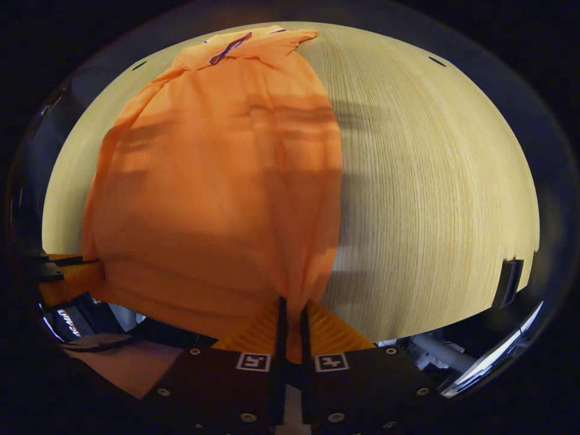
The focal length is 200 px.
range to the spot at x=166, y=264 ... 12.8 centimetres
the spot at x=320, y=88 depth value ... 15.1 centimetres
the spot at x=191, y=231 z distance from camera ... 13.2 centimetres
